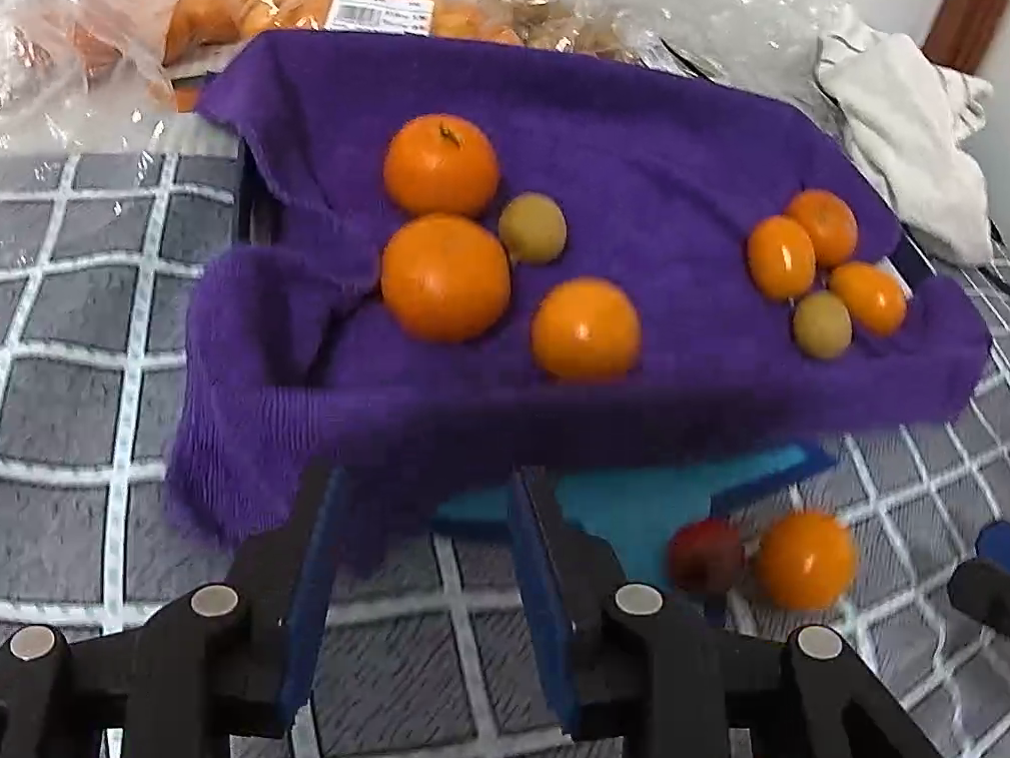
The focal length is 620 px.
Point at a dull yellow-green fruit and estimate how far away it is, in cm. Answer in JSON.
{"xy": [532, 226], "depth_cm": 21.5}
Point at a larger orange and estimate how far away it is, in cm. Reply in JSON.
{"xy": [442, 271], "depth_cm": 17.8}
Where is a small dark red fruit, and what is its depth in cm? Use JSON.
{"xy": [704, 552], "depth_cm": 14.6}
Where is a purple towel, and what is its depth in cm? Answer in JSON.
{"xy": [665, 172], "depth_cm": 28.5}
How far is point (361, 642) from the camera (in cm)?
13.1
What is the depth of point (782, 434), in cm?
17.9
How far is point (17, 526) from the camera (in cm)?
12.9
